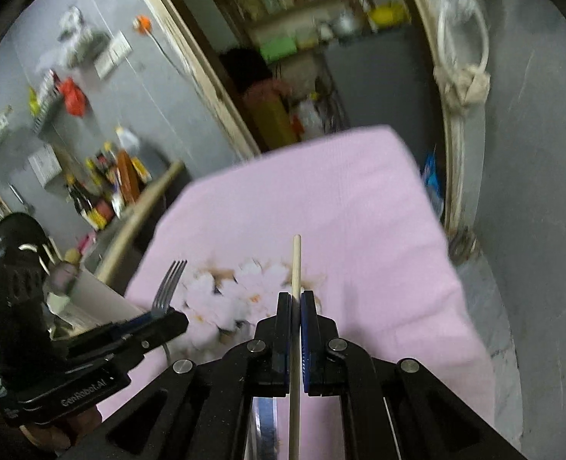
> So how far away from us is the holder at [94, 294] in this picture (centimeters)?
19.2 cm
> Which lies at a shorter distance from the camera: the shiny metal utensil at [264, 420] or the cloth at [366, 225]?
the shiny metal utensil
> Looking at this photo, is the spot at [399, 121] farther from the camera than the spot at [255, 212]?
yes
